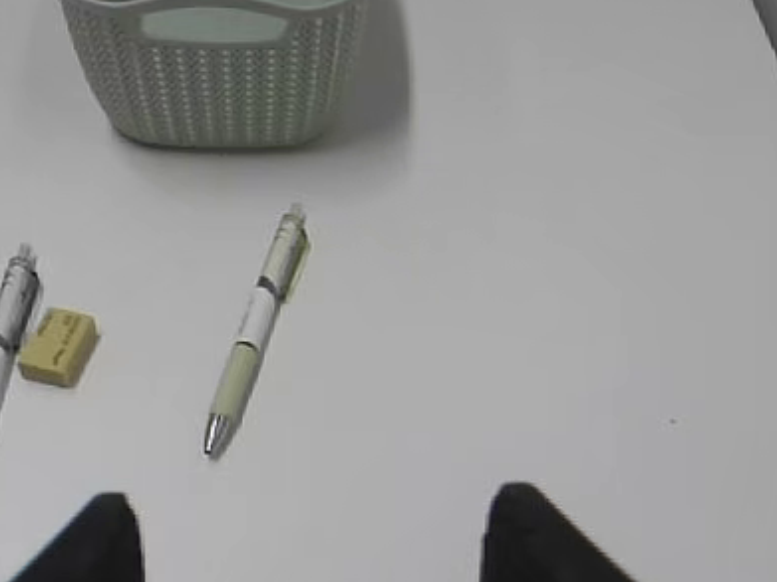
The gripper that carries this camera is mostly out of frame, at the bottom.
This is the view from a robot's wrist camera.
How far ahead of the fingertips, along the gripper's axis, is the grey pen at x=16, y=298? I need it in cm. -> approx. 30.2cm
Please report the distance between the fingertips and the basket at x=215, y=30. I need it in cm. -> approx. 39.1cm
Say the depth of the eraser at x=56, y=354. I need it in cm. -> approx. 40.4cm
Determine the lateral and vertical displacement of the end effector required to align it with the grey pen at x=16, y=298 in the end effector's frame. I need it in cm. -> left 12.6cm / down 7.7cm
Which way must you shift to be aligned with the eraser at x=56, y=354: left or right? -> left
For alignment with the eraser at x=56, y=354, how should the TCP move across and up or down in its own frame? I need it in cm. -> left 10.4cm / down 9.1cm
